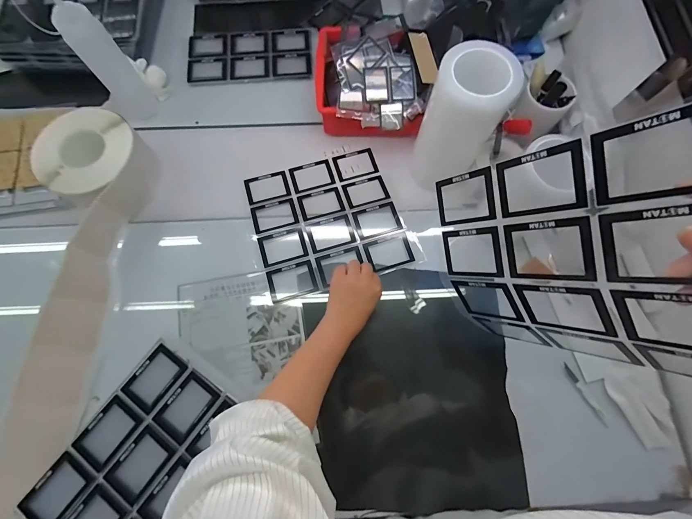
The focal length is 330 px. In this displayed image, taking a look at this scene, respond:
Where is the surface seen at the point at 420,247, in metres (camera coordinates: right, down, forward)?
(0.140, -0.022, 0.612)

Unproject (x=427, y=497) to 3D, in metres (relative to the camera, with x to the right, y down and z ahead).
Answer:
(0.129, 0.378, 0.518)

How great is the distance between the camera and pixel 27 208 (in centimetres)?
63.1

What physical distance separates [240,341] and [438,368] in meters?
0.543

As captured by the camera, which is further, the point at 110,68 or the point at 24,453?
the point at 110,68

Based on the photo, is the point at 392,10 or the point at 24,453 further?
the point at 392,10

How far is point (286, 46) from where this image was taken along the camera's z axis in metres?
0.747

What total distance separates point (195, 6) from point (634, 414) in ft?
4.021

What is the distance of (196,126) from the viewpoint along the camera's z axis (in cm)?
69.9

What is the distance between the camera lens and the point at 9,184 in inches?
24.52

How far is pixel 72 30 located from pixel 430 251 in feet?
2.286

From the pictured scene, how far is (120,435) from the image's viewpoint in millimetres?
482

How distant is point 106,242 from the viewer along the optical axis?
56.7 cm

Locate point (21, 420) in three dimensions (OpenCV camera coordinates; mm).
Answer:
(-467, 232, 470)

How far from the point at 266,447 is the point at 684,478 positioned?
655 mm

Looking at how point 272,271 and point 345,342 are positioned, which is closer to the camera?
point 345,342

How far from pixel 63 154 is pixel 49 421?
0.433 m

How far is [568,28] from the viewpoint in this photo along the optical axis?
73.7 cm

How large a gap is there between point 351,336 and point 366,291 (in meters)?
0.071

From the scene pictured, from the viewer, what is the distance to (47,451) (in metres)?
0.485

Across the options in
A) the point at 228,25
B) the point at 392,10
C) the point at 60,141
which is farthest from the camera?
the point at 228,25

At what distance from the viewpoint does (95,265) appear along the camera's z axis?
548mm

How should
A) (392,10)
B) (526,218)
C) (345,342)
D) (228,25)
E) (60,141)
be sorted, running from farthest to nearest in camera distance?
(228,25) → (392,10) → (60,141) → (345,342) → (526,218)
